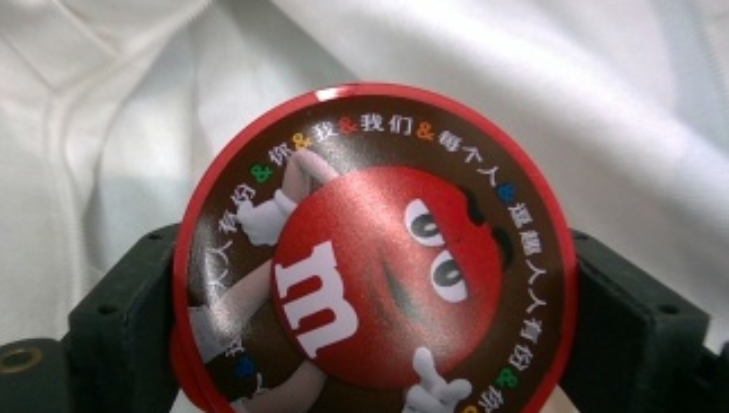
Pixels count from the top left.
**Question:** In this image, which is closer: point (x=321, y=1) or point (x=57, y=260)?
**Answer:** Going with point (x=57, y=260).

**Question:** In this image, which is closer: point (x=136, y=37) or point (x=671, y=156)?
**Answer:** Going with point (x=671, y=156).

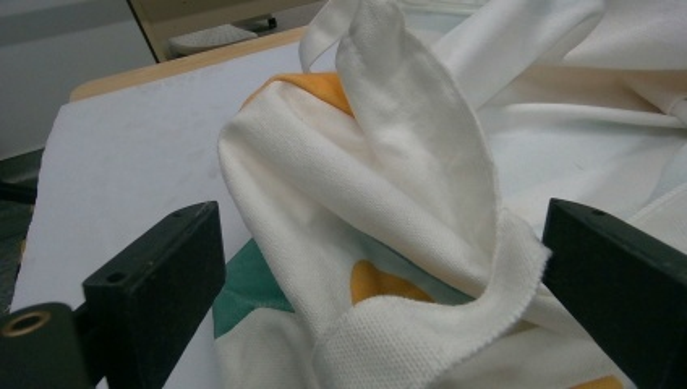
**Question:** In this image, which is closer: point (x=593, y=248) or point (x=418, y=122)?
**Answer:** Going with point (x=593, y=248).

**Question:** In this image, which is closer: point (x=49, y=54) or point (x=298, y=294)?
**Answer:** Going with point (x=298, y=294).

